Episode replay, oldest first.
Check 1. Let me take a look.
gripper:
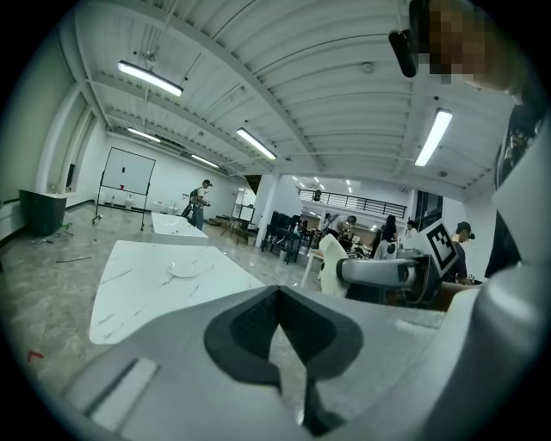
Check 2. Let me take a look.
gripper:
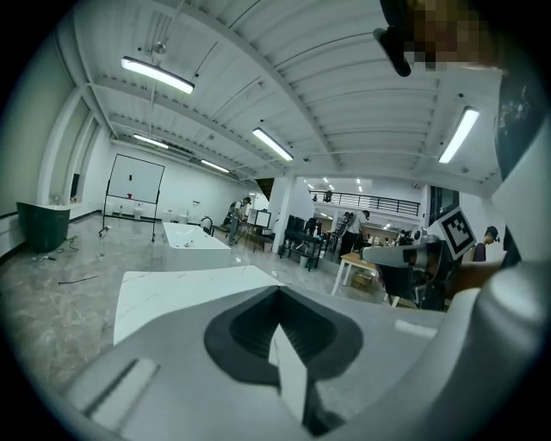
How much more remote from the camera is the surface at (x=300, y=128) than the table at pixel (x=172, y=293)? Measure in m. 1.94 m
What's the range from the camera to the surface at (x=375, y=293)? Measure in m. 2.22 m
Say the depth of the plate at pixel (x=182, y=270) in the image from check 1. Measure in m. 0.55 m
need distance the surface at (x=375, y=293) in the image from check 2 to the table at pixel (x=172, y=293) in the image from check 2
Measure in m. 3.42 m
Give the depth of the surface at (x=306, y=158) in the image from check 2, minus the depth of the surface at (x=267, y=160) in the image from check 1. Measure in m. -1.41 m
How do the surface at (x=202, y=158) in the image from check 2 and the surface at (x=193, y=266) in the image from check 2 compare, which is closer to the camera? The surface at (x=193, y=266) in the image from check 2
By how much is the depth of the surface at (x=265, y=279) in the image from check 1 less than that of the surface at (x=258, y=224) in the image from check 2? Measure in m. 1.46 m
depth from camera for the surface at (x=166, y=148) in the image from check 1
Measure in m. 3.64 m
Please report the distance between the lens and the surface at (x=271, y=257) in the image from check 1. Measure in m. 3.73 m
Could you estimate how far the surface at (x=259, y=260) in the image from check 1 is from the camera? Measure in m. 3.21 m
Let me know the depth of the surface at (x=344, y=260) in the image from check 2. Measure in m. 1.86 m
